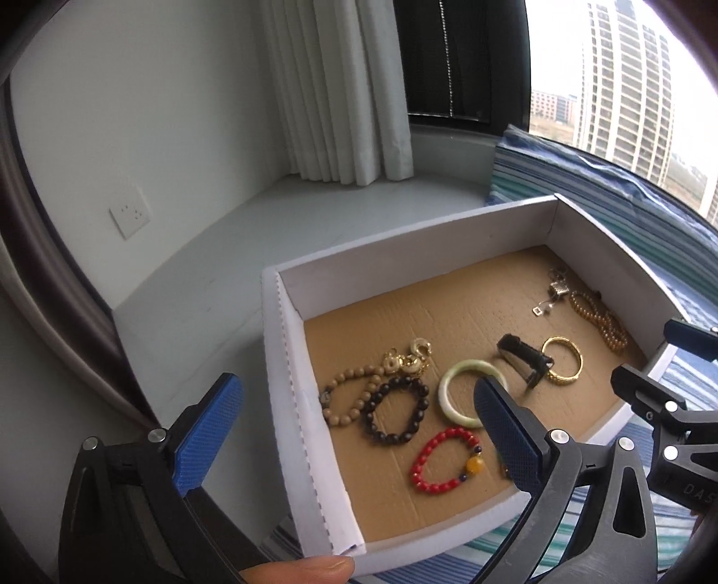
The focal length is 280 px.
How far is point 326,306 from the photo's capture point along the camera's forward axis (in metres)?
0.37

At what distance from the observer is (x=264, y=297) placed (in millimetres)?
283

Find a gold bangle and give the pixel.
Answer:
(577,364)

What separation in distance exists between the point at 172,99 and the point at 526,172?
832 mm

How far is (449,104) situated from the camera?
60.8cm

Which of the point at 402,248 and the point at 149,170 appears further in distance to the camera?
the point at 149,170

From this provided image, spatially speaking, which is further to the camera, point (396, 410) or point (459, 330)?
point (459, 330)

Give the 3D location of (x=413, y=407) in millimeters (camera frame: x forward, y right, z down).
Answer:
(275, 61, 117)

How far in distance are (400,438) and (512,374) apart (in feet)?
0.48

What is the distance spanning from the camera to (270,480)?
0.787ft

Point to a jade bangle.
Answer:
[449, 395]

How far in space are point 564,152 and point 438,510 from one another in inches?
27.95

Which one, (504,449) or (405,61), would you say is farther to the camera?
(405,61)

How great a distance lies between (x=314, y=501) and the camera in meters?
0.14

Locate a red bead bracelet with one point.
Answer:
(442, 461)

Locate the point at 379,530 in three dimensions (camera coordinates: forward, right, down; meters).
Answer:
(0.190, 0.021, 0.217)

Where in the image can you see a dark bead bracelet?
(395, 411)

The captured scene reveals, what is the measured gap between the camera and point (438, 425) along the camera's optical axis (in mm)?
255

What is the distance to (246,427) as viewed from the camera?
0.28 metres

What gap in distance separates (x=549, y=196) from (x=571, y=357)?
263mm

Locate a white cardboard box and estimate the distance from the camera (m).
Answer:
(287, 360), 0.221 m

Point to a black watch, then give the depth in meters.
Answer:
(523,355), 0.249 meters

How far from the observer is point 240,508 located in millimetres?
216
